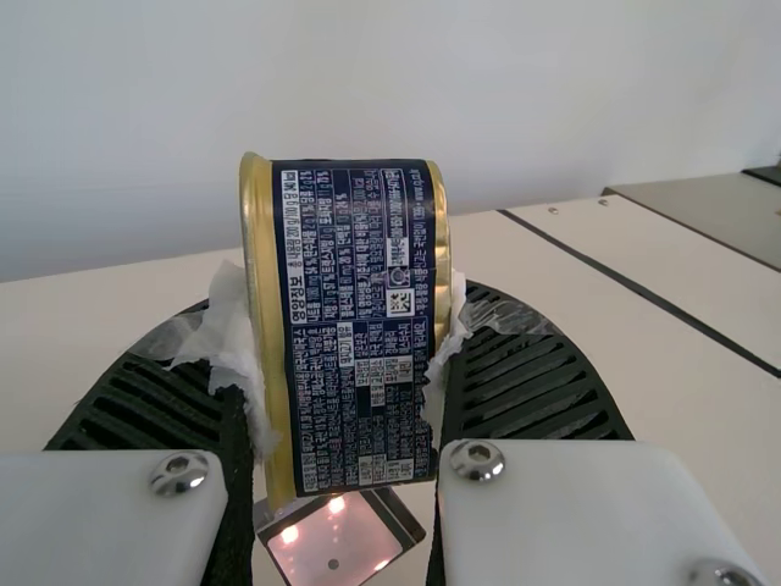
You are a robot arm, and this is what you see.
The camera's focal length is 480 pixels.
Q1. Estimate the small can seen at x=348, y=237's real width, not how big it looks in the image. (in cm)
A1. 4.4 centimetres.

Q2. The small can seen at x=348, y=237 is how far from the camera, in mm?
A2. 104 millimetres.

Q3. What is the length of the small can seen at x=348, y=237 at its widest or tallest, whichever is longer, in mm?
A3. 78 millimetres.

